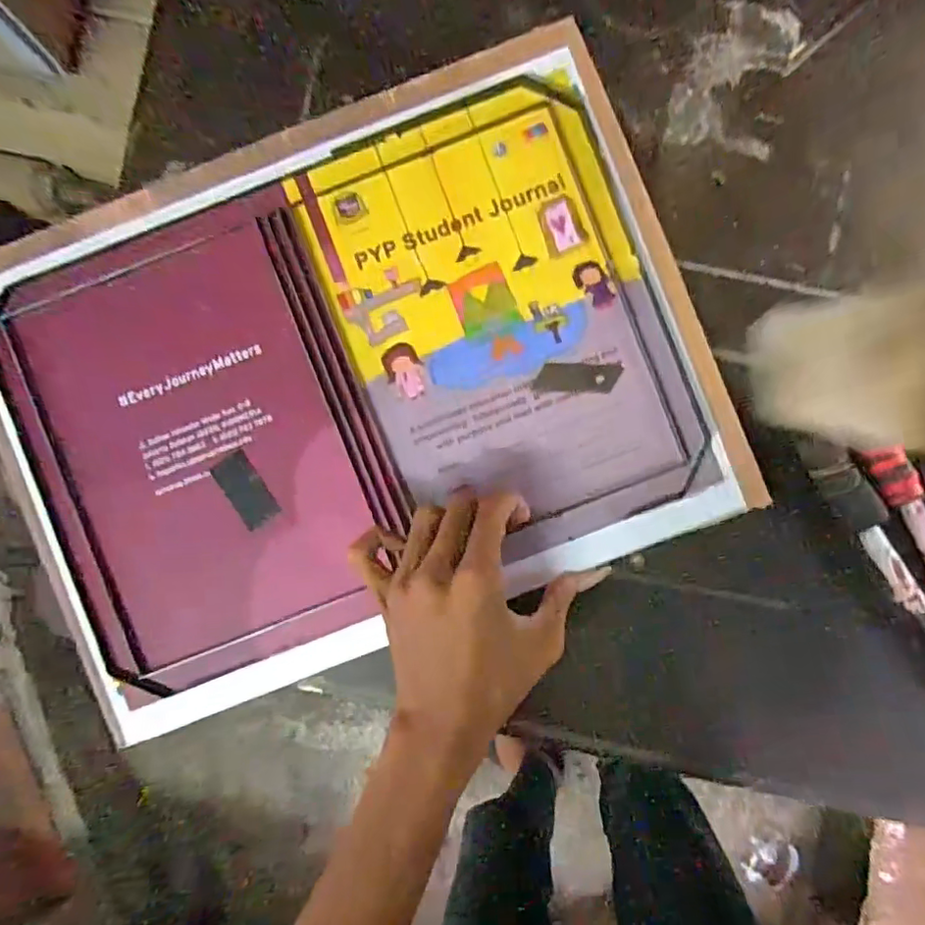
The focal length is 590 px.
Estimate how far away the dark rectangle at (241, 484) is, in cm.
36.4
